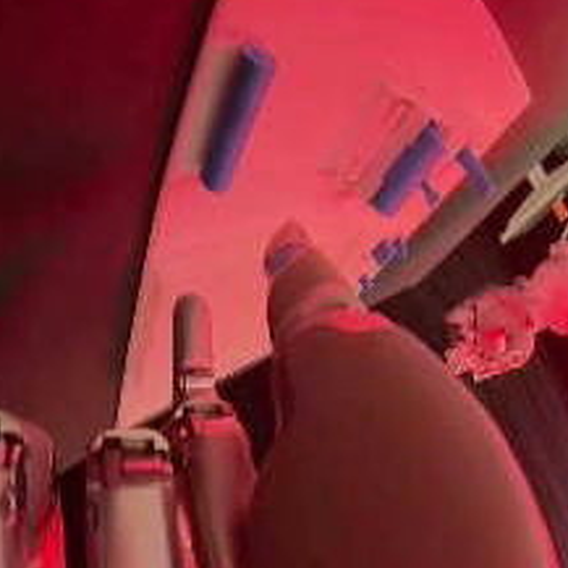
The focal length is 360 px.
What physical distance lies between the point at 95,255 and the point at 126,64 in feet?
0.25

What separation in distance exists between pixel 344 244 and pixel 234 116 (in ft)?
0.75

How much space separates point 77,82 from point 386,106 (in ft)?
0.51

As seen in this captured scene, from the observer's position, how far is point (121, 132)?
0.397 feet

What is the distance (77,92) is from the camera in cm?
9.9

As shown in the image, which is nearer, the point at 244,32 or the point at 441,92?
the point at 244,32

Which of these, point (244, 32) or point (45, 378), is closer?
point (244, 32)

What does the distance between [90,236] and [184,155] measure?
50 millimetres

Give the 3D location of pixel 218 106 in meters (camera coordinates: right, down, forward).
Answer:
(-0.025, -0.059, 0.140)

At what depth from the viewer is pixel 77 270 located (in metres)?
0.15

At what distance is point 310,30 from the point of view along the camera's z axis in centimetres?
14.0

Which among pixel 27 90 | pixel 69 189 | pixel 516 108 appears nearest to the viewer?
pixel 27 90

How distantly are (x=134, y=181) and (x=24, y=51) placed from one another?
0.07m

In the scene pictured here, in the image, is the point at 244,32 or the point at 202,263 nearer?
the point at 244,32

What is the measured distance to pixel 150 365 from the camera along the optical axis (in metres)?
0.27

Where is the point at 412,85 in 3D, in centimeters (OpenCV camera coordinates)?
(7.9, -10.3, 20.8)

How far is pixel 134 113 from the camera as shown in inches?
4.71

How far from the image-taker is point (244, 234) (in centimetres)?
22.3

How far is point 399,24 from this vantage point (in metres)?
0.16

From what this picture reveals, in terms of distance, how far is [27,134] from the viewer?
0.10 m

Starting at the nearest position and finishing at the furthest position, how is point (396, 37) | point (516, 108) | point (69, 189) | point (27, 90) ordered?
point (27, 90) < point (69, 189) < point (396, 37) < point (516, 108)

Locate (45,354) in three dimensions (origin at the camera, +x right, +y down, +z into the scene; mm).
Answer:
(-136, 26, 173)

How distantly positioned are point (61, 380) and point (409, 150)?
25.5cm
